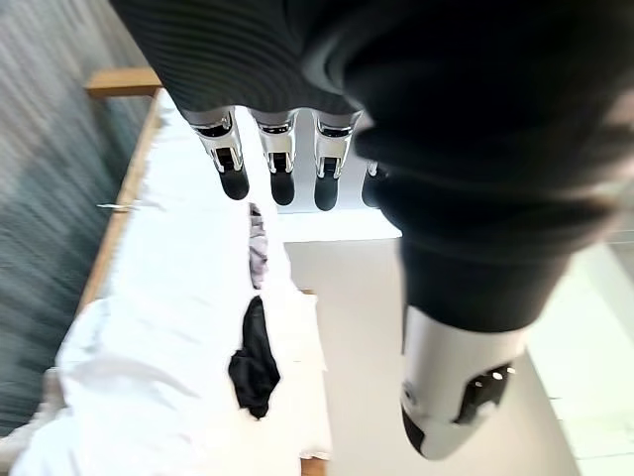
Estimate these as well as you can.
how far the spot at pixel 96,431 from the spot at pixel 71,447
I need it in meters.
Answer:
About 0.032 meters.
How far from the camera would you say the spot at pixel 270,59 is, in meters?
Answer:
About 0.074 meters.
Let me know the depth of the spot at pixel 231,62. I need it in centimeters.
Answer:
About 7.7 centimeters.
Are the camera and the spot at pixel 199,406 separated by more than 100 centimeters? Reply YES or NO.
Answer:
NO
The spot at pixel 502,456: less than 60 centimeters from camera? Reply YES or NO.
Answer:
NO
